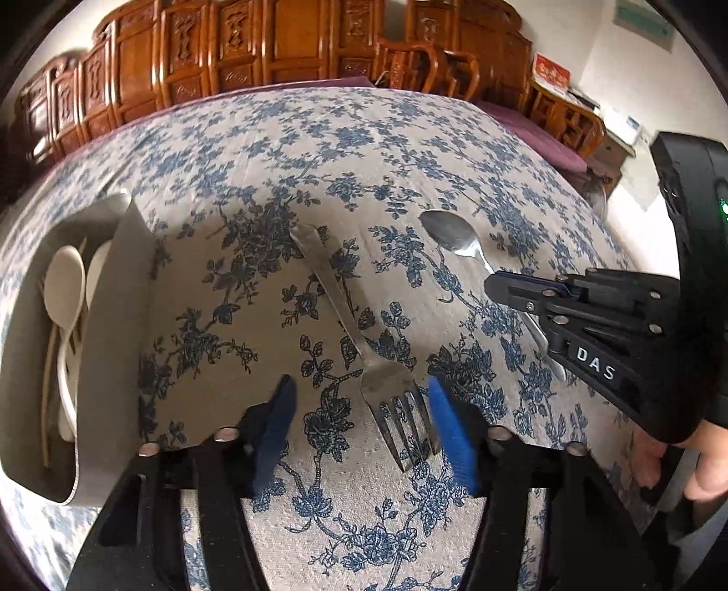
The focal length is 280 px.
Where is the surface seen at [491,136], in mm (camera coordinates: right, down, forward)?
(223, -301, 381)

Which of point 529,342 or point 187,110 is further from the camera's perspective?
point 187,110

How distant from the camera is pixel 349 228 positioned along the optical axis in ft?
0.675

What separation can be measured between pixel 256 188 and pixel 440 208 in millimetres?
168

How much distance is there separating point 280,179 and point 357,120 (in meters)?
0.191

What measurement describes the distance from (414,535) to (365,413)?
72mm

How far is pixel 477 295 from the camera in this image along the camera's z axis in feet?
0.610

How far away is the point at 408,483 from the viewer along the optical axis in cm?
12.0

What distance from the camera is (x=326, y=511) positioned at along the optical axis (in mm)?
108

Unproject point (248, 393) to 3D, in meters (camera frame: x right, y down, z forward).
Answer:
(-0.061, 0.044, 0.135)

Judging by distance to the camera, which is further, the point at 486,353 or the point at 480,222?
the point at 480,222

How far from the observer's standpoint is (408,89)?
64.7 centimetres

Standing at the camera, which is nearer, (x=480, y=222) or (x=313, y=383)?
(x=313, y=383)

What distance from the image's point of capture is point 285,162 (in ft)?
0.828

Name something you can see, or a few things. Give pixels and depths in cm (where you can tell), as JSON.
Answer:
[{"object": "fork", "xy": [346, 328], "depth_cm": 16.2}, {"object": "grey tray", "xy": [114, 328]}]

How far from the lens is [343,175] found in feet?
0.804

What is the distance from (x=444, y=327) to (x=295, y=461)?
0.381ft

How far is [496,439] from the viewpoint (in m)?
0.071
